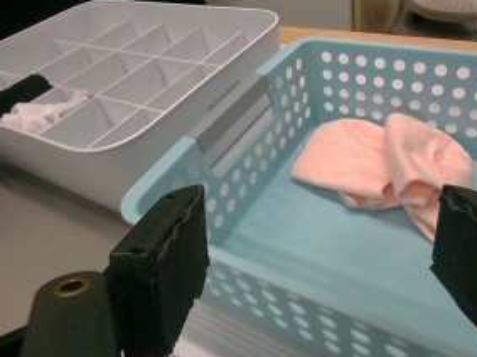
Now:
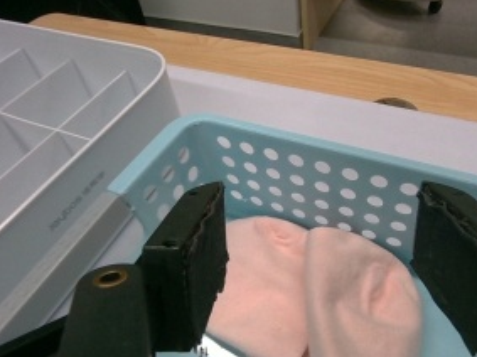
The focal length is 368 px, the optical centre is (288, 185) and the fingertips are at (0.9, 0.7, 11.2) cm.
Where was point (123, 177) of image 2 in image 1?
[265, 66]
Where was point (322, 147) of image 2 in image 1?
[401, 47]
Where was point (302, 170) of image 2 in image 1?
[383, 72]
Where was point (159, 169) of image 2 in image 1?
[285, 67]
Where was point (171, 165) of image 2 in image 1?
[291, 68]
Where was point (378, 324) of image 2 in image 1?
[441, 166]
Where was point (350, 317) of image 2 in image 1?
[420, 159]
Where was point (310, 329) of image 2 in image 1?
[392, 163]
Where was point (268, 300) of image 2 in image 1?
[357, 163]
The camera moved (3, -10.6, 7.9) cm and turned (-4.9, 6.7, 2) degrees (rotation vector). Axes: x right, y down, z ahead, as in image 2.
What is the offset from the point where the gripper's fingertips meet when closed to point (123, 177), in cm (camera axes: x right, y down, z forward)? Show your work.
Same point in image 1: (265, 66)
Lens distortion: small
Without the rotation = (265, 66) rotated by (4.9, -6.7, -2) degrees = (215, 30)
Shift in y = 30 - 177 = -147 px
Pixels from centre = 30 - 185 = -155 px
Depth = (focal length * move down - pixels from centre * move ahead) / shift = (368 * (-10.6) - (-155) * 7.9) / (-147) = (-3900.8 - (-1224.5)) / (-147) = -2676.3 / (-147) = 18.2 cm
Right of the camera = (x - centre x) * depth / focal length = (123 - 288) * 18.2 / 368 = -8.2 cm
Down from the camera = (y - centre y) * depth / focal length = (177 - 185) * 18.2 / 368 = -0.4 cm
From the fingertips = (right, down, depth) - fingertips = (-8.2, -0.4, 18.2) - (0.9, 0.7, 11.2) = (-9.1, -1.1, 7.0) cm
Between the fingers? no
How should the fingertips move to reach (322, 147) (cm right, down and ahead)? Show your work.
Same point in image 1: (401, 47)
Lens distortion: small
Without the rotation = (401, 47) rotated by (4.9, -6.7, -2) degrees = (353, 11)
Shift in y = 11 - 147 = -136 px
Pixels from centre = 11 - 185 = -174 px
Depth = (focal length * move down - pixels from centre * move ahead) / shift = (368 * (-10.6) - (-174) * 7.9) / (-136) = (-3900.8 - (-1374.6)) / (-136) = -2526.2 / (-136) = 18.6 cm
Right of the camera = (x - centre x) * depth / focal length = (322 - 288) * 18.6 / 368 = 1.7 cm
Down from the camera = (y - centre y) * depth / focal length = (147 - 185) * 18.6 / 368 = -1.9 cm
From the fingertips = (right, down, depth) - fingertips = (1.7, -1.9, 18.6) - (0.9, 0.7, 11.2) = (0.8, -2.6, 7.4) cm
Between the fingers? no
